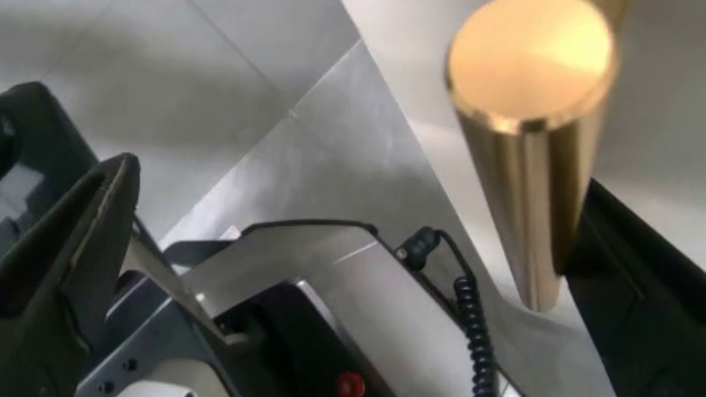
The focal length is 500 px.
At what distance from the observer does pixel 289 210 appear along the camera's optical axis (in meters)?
0.860

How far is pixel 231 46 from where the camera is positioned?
2.270ft

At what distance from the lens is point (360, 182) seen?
819mm

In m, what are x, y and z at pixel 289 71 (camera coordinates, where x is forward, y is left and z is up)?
(0.776, 0.100, 0.199)

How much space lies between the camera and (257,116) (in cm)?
80.9

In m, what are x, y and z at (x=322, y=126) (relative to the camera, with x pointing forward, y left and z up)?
(0.880, 0.056, 0.126)

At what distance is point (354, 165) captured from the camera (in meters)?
0.834

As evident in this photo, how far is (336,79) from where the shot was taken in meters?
0.838

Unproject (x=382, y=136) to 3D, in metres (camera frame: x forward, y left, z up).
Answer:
(0.831, -0.045, 0.102)

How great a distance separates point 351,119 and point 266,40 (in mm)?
213

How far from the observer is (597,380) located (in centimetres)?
66.0

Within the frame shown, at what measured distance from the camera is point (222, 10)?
64.9 cm

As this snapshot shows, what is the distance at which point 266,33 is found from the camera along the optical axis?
2.318ft
